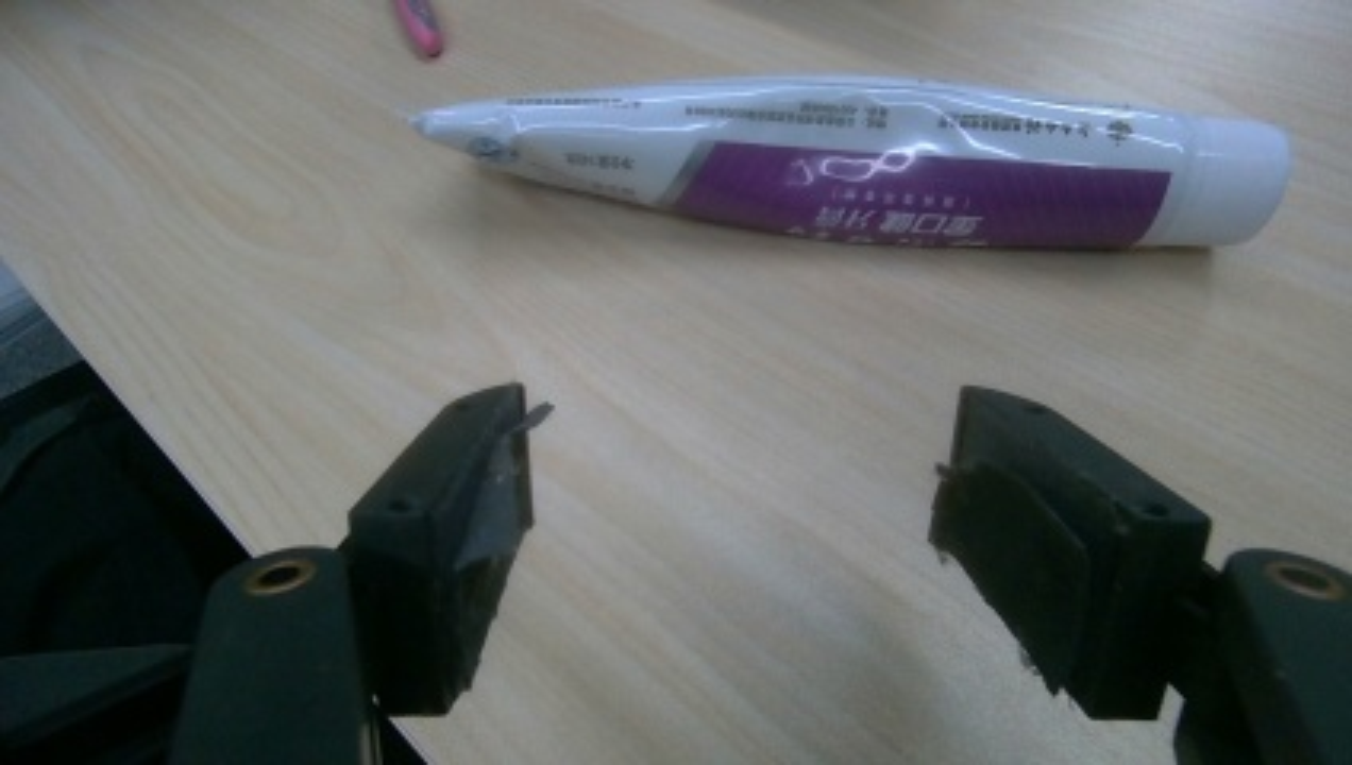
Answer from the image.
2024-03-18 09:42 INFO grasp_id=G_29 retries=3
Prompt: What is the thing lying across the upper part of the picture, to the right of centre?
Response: A tube of toothpaste.

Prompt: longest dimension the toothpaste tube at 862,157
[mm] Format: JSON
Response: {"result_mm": 186}

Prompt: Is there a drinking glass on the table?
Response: No, there is no drinking glass on the table.

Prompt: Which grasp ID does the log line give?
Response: G_29

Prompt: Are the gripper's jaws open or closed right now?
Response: The jaws are open, with a gap between them.

